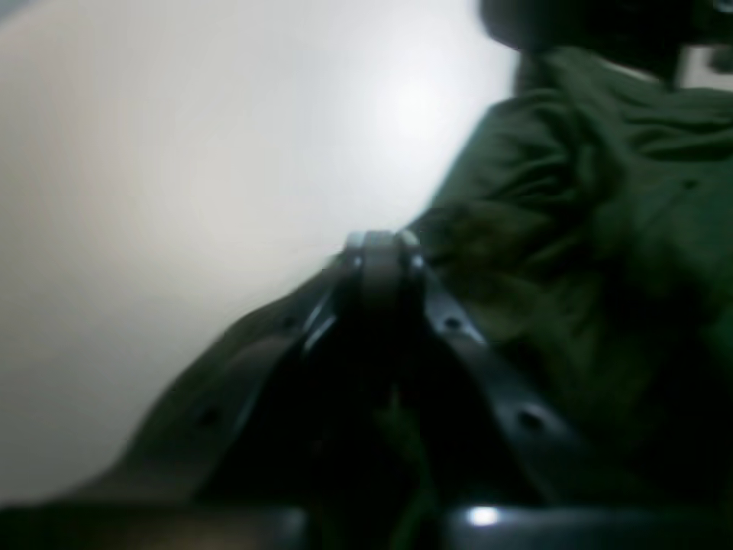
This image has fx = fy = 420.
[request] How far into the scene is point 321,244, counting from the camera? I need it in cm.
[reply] 23.8
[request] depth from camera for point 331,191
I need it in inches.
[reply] 10.0
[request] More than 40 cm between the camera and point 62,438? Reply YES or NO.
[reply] NO
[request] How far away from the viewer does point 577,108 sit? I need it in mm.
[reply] 256
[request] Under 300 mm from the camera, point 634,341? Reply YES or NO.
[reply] YES
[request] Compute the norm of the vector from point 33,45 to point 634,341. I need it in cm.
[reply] 43.2
